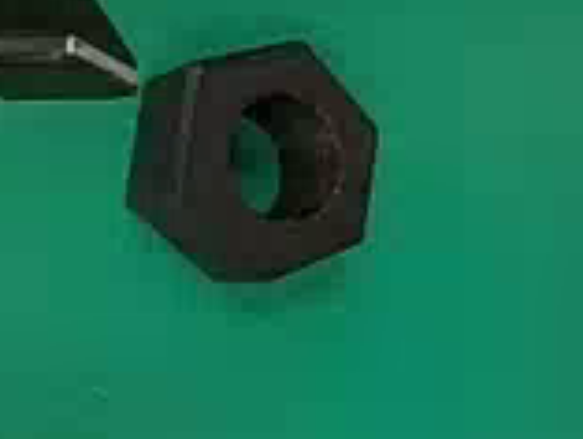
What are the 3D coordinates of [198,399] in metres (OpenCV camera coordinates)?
(-0.038, 0.077, 0.356)

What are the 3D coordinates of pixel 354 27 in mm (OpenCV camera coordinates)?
(33, -94, 408)

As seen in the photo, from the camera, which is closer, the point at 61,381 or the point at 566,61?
the point at 61,381

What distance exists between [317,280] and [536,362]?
16.2 centimetres

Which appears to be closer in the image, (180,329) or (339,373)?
(180,329)

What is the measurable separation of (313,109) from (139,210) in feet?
0.26

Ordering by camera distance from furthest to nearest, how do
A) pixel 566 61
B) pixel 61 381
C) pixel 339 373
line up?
1. pixel 566 61
2. pixel 339 373
3. pixel 61 381

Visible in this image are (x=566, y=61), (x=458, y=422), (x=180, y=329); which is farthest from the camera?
(x=566, y=61)

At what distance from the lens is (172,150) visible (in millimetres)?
312

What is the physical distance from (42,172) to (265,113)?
0.294ft

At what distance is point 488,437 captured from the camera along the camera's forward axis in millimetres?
439

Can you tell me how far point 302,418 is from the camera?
14.94 inches

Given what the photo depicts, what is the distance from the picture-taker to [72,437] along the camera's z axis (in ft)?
1.08

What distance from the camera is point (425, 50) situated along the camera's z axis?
0.43 metres

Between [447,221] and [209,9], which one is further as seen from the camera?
[447,221]

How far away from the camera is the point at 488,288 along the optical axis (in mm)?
444

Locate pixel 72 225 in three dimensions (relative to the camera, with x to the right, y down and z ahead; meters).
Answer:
(-0.081, 0.003, 0.338)

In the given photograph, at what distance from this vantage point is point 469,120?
0.44m

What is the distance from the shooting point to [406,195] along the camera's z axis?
16.48 inches

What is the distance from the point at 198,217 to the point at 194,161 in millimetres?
20

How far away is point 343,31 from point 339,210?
11.0 centimetres

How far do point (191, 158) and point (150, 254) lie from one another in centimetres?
6.1

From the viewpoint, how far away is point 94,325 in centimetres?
33.9
